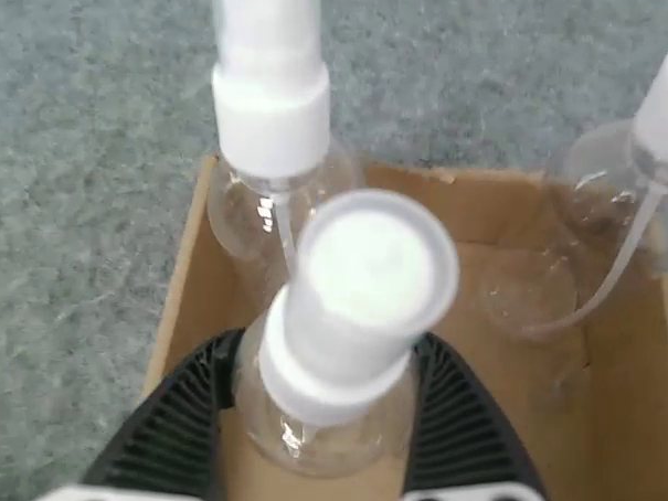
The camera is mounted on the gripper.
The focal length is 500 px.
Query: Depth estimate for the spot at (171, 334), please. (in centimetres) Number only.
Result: 14.7
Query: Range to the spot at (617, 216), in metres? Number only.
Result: 0.127
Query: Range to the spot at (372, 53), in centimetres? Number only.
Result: 27.1
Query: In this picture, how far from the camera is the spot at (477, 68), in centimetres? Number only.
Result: 26.8
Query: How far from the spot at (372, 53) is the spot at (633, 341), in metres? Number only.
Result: 0.191
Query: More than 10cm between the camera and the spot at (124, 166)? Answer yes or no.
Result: Yes
